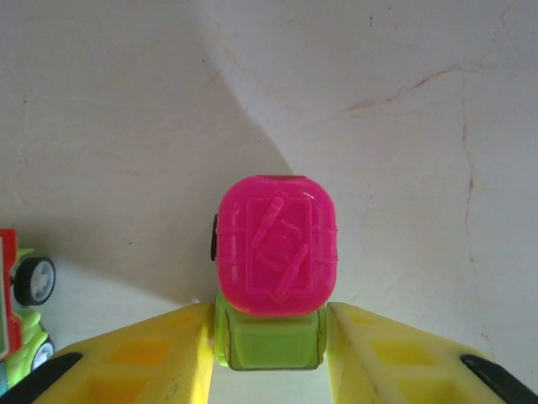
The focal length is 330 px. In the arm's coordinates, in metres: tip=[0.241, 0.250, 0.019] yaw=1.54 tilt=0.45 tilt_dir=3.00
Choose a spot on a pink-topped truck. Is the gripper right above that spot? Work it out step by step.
Pink-topped truck: pixel (276, 269)
Going straight down, the gripper lands at: (272, 320)
Offset right in the picture: about -0.001 m
Offset up in the picture: about 0.022 m
Picture right, in the arm's axes = (cos(yaw), sin(yaw)) = (cos(1.54), sin(1.54)) = (0.031, 1.000)
Picture up, in the arm's axes = (-sin(yaw), cos(yaw)) = (-1.000, 0.031)
Move = offset right * picture right + offset up * picture up = -0.001 * (0.031, 1.000) + 0.022 * (-1.000, 0.031) = (-0.022, 0.000) m
Goal = tip + move = (0.241, 0.250) + (-0.022, 0.000) = (0.219, 0.250) m
Distance to move = sqrt((-0.022)^2 + 0.000^2) = 0.022 m
Lined up (within 0.02 m)? 0.022 >= 0.02, so no
